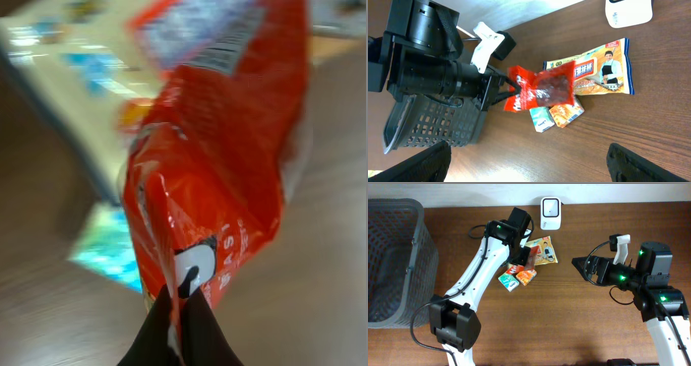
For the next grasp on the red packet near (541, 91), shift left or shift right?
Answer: right
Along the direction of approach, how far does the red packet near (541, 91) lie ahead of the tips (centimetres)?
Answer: 22.0 cm
